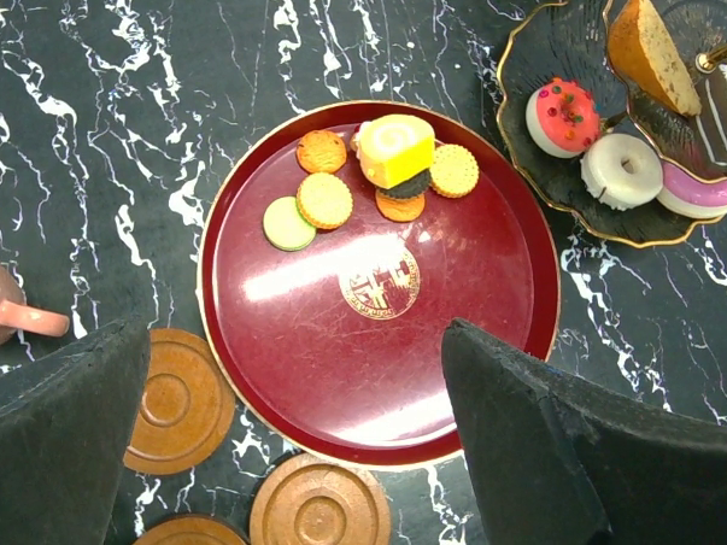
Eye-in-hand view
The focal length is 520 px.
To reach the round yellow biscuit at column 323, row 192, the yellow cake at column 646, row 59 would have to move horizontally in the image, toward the left.
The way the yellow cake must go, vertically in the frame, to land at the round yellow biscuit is down.
